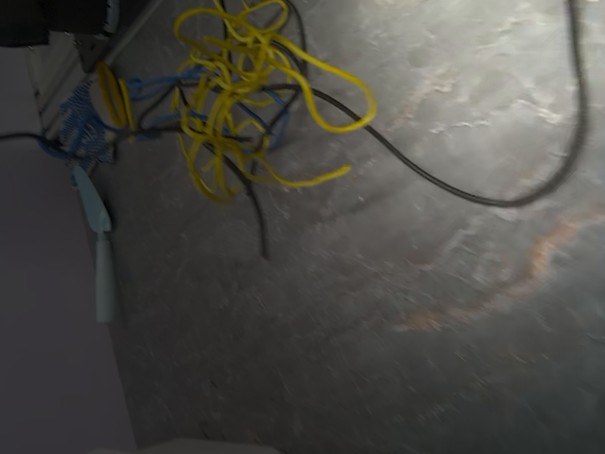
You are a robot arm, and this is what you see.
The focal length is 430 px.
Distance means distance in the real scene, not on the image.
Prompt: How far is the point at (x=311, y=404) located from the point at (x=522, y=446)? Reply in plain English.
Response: It comes to 15.9 cm.

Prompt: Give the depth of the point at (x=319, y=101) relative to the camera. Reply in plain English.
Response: That's 28.9 cm.

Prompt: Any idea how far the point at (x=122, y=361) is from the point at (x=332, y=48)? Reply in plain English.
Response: About 53.0 cm apart.

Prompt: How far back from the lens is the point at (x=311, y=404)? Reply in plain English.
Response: 35.6 cm from the camera.

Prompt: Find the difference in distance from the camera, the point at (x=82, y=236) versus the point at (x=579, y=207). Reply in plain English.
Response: By about 49.2 cm.

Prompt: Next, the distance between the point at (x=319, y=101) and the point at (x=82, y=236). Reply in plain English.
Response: About 55.9 cm.

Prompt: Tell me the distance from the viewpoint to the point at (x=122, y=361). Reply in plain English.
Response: Estimated at 62.0 cm.

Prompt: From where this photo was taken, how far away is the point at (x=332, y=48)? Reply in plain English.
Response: The point at (x=332, y=48) sits about 27.4 cm away.

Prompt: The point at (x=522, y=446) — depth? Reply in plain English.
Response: Approximately 24.4 cm.

